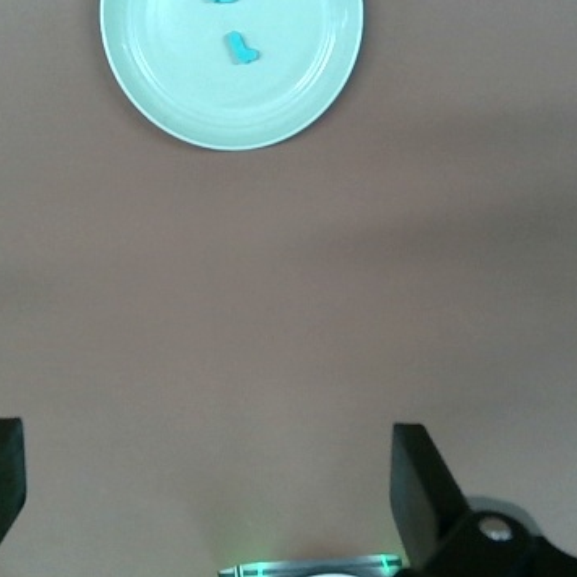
Does the round mint-green plate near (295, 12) lie closer than 0.6 m to the tips of the claw?
yes

